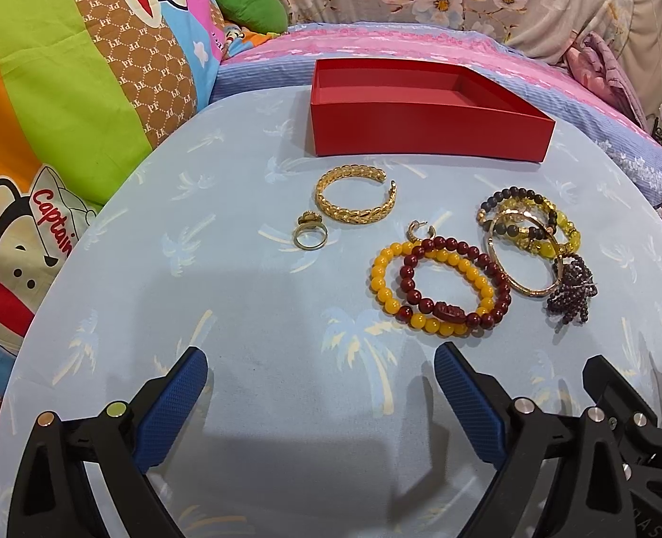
How much extra depth does the empty red box at column 427, row 132 have over the small earring at column 415, row 226? Reply in plain English.

Close to 1.6 inches.

How much extra depth does the point at column 488, row 41 have over the point at column 470, row 472? Reply in plain English.

Close to 25.5 inches.

Find the distance between the gold leaf cuff at column 355, row 194 and the camera. Reply in plain English.

The camera is 7.9 inches from the gold leaf cuff at column 355, row 194.

Which is nearer in depth, the point at column 130, row 80 or the point at column 494, row 266? Reply in plain English.

Should be the point at column 494, row 266.

what depth is the point at column 420, row 135 at
Reply in plain English.

That's 8.7 inches.

